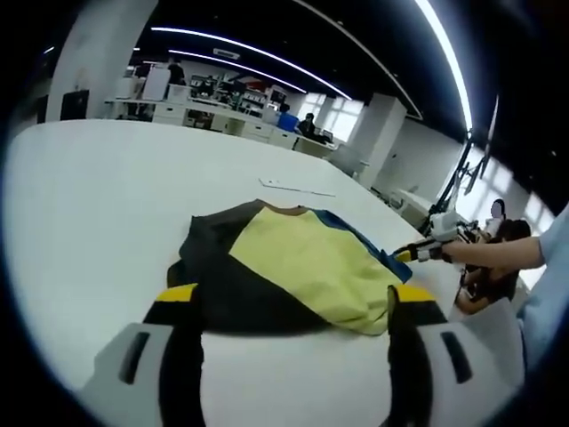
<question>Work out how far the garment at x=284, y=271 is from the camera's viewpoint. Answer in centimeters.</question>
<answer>24.9 centimeters.</answer>
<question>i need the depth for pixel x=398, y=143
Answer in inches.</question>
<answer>178.5 inches.</answer>
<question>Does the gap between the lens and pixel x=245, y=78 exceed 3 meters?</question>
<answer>Yes.</answer>
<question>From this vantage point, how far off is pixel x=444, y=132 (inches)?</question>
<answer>133.2 inches.</answer>
